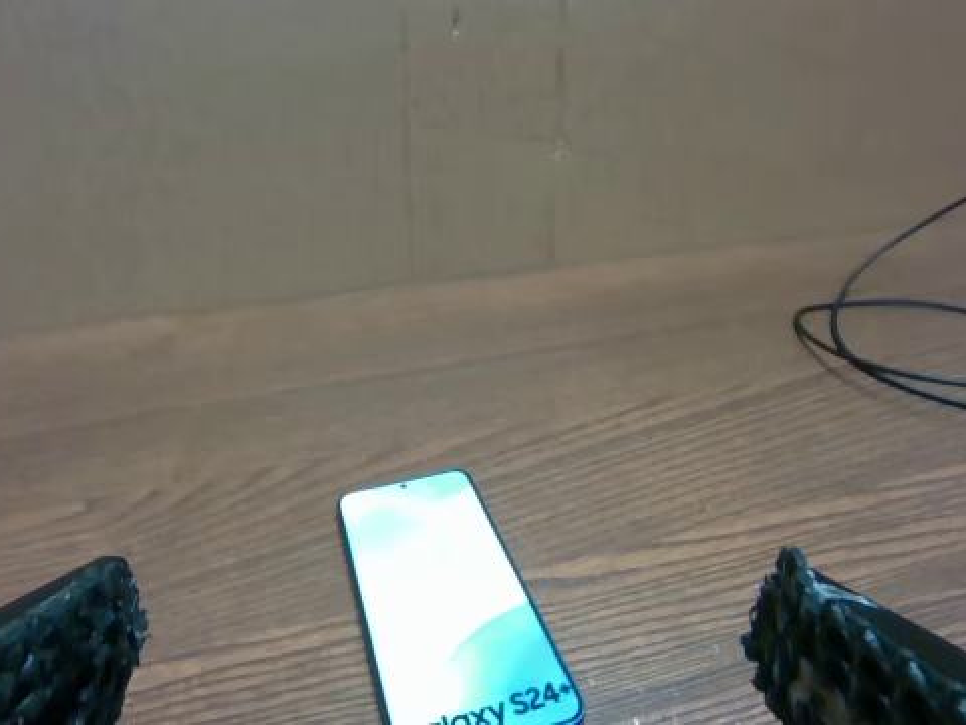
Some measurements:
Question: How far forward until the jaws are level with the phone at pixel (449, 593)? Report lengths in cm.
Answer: 15.2 cm

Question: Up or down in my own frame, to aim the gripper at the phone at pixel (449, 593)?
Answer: down

